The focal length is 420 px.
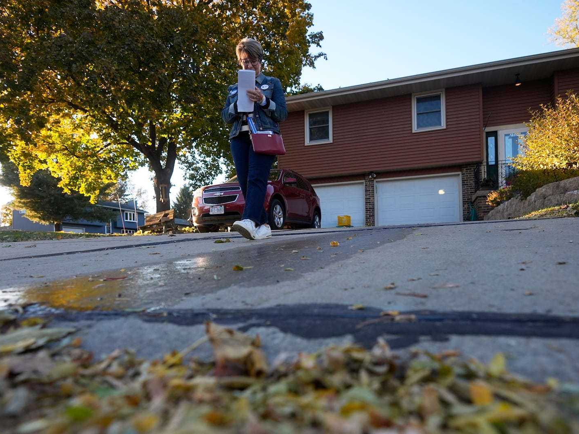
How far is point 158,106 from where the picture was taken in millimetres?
14593

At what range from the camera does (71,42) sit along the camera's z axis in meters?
12.9

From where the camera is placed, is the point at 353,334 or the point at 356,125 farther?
the point at 356,125

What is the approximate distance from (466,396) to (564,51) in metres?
14.7

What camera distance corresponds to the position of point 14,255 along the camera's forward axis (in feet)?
14.2

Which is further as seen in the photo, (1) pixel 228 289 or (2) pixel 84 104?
(2) pixel 84 104

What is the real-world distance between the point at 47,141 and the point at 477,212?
17.4 meters

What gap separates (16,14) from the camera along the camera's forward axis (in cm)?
1388

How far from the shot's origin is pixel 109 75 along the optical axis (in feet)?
42.5

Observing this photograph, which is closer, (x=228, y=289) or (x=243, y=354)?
(x=243, y=354)

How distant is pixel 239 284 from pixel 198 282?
0.25 meters

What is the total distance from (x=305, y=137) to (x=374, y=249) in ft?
42.0

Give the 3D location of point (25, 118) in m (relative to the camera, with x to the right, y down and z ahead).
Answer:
(-8.81, -3.30, 13.89)

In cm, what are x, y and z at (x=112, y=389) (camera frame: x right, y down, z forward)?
(-44, 43, 104)

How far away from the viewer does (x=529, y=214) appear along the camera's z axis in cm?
751

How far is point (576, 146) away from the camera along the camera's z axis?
817 cm

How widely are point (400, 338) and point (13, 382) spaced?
106cm

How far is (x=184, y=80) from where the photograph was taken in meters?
14.1

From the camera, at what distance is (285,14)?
53.6 ft

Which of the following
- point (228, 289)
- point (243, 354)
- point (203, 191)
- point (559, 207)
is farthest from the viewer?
point (203, 191)

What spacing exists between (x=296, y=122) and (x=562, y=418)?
15.4m

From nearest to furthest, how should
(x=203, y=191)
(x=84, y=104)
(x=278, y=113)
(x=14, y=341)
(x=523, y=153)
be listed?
(x=14, y=341) → (x=278, y=113) → (x=203, y=191) → (x=523, y=153) → (x=84, y=104)

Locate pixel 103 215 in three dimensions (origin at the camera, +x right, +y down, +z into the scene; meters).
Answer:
(-16.32, -0.11, 36.46)
